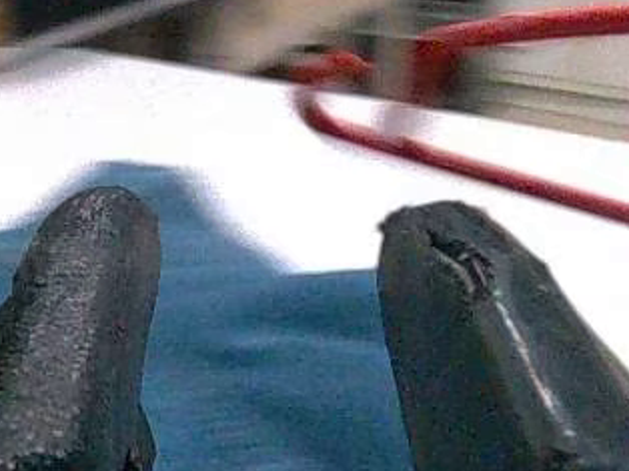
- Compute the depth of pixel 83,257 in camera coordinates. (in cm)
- I'd estimate 7.7 cm.
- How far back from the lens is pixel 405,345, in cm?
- That's 9.3 cm.
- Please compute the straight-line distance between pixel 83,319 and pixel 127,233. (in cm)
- approx 1.9 cm
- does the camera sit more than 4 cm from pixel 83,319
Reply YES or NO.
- YES.
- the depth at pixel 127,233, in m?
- It's about 0.085 m away.
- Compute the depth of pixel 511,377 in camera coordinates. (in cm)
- 6.9 cm or so.
